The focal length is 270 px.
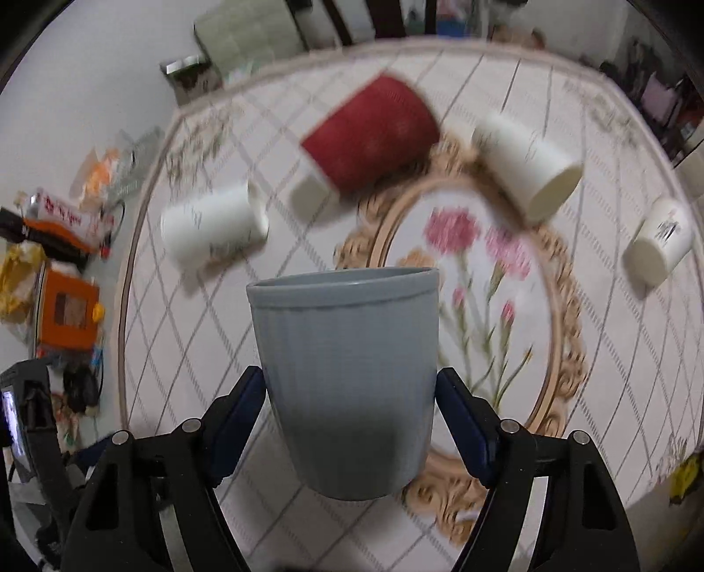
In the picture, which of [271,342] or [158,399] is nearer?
[271,342]

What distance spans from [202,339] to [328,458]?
20.7 centimetres

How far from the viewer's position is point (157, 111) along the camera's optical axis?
553 mm

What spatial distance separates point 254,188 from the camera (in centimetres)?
25.0

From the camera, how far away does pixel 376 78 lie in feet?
0.556

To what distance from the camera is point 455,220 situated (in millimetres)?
215

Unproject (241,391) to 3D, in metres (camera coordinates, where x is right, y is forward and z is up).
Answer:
(-0.039, 0.090, -0.034)

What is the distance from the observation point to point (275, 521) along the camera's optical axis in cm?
18.6

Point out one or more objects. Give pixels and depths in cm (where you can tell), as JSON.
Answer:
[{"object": "gray cup", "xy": [347, 374], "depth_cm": 8.3}, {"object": "red cup", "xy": [374, 137], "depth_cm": 18.6}, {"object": "table", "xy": [594, 352]}]

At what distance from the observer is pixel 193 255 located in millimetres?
219

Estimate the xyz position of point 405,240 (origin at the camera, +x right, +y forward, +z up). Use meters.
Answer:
(0.046, 0.220, 0.048)

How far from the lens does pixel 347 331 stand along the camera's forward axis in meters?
0.080

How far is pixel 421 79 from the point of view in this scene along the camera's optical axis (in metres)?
0.265

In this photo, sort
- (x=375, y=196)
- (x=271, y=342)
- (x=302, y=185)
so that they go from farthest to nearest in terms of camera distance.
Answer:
1. (x=302, y=185)
2. (x=375, y=196)
3. (x=271, y=342)

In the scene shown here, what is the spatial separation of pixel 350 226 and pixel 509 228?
5.64 inches

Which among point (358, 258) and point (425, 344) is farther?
point (358, 258)

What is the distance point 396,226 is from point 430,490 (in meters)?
0.222
